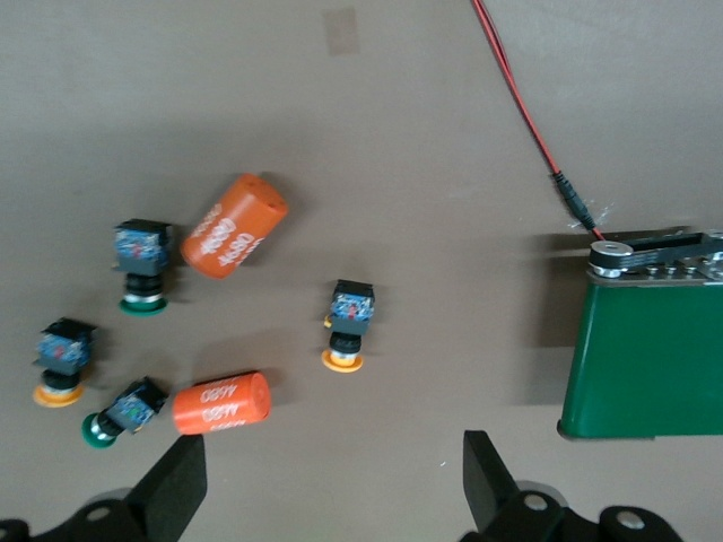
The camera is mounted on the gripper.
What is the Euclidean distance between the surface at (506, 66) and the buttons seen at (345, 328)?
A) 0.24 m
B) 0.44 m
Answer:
A
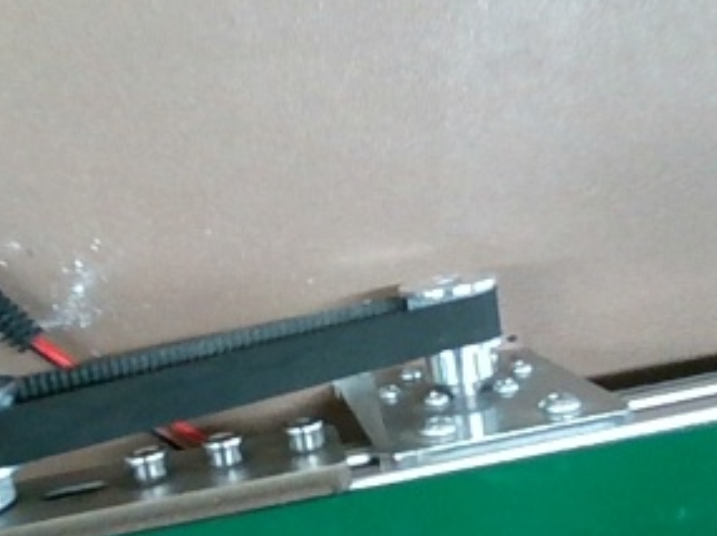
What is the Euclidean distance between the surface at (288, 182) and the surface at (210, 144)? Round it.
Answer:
0.02 m
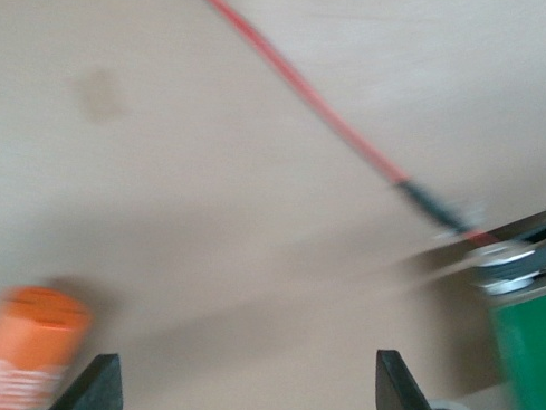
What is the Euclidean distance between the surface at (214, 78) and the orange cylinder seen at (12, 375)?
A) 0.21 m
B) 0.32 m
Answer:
A
